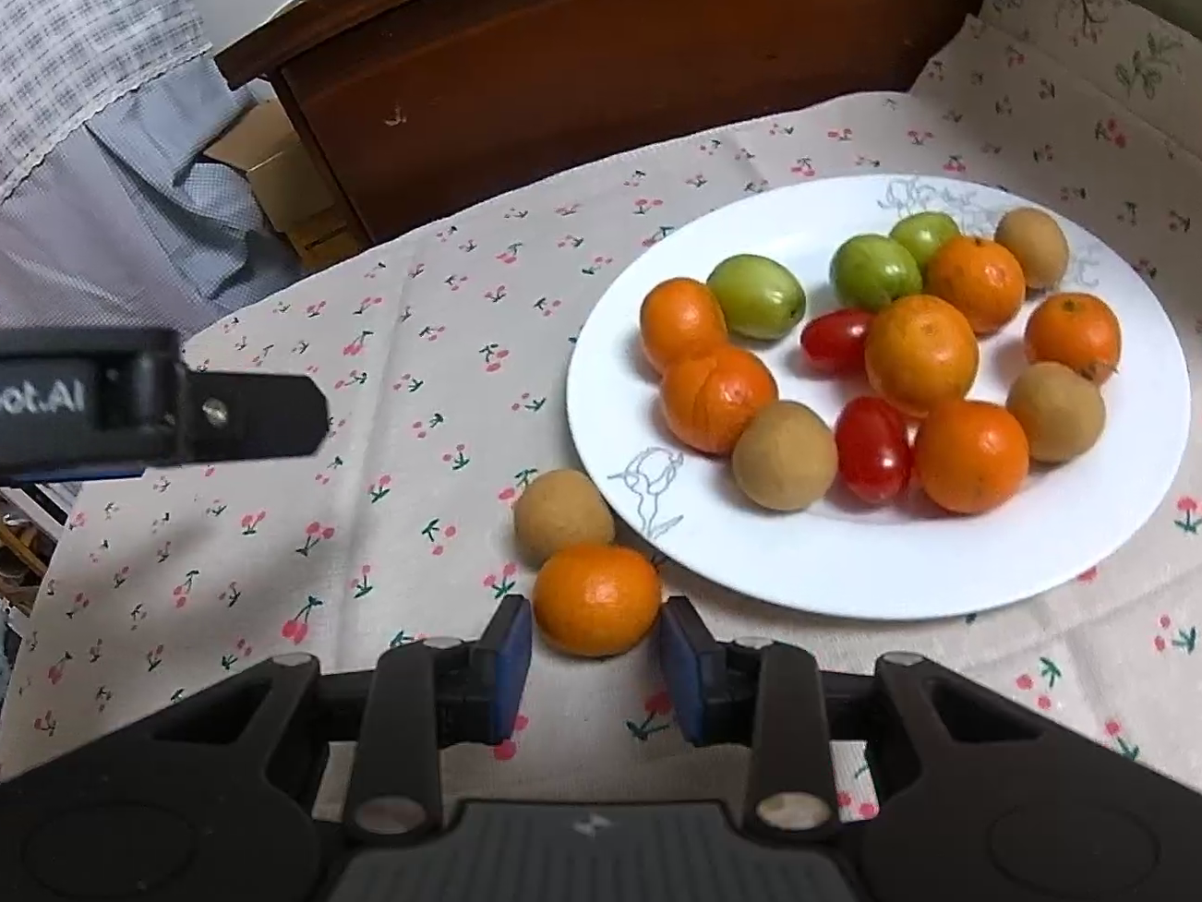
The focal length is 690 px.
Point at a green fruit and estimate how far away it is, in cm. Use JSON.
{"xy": [761, 298], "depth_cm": 21.2}
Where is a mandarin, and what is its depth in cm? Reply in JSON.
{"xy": [715, 394], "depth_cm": 18.4}
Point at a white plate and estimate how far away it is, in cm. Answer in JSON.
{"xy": [837, 557], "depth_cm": 15.6}
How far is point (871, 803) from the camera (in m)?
0.115
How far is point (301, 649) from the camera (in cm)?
20.2
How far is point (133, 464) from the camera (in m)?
0.083
